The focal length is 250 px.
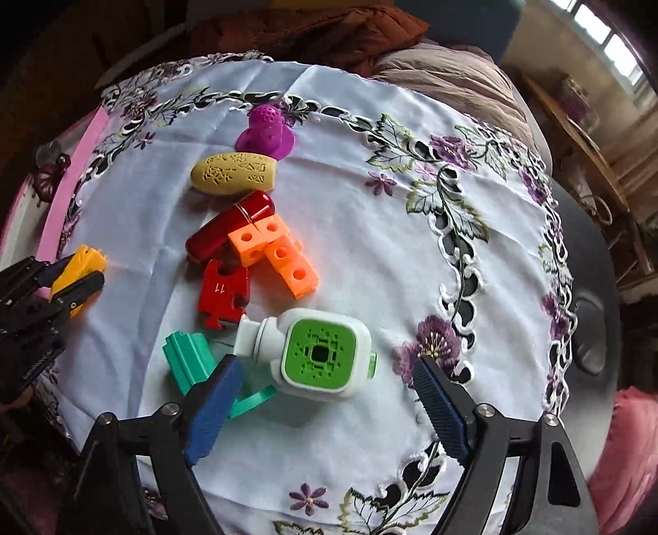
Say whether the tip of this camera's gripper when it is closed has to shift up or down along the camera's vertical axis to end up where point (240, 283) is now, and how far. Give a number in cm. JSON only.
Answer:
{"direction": "up", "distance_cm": 3.9}

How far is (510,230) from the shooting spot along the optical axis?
0.728 feet

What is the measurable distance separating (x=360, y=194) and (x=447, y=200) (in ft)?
0.300

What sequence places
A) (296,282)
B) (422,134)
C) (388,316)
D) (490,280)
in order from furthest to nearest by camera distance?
(422,134), (490,280), (388,316), (296,282)

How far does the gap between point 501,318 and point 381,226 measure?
140mm

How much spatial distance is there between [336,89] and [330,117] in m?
0.069

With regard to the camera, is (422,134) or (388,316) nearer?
(388,316)

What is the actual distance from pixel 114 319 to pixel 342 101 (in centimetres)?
32.9

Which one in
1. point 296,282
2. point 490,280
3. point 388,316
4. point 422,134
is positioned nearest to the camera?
point 296,282

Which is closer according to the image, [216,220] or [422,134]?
[216,220]

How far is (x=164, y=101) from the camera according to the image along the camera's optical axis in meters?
0.225

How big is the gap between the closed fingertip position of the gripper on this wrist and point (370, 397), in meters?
0.059

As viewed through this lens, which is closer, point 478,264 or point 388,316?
point 388,316

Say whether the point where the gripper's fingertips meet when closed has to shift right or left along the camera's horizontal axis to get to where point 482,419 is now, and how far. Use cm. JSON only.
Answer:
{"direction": "right", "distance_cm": 4.9}

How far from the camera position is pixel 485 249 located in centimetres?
21.1

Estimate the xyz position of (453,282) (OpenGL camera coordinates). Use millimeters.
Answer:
(107, 4, -197)

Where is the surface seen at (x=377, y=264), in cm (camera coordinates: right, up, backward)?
(3.8, 1.8, -19.3)

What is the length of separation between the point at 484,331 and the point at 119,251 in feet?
1.073

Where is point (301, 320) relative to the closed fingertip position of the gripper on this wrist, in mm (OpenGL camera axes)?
(-15, 19, -5)

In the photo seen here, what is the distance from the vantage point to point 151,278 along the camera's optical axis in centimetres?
16.5

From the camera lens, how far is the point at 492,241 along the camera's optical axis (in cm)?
21.4

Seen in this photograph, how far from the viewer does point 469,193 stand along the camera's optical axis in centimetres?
22.7

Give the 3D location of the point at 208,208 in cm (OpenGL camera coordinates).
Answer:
(-9.9, 6.6, -18.6)

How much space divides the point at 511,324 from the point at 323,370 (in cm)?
18.8

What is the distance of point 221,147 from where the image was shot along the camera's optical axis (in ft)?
0.676

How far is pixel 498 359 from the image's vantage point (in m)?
0.181

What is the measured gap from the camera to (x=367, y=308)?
18.2cm
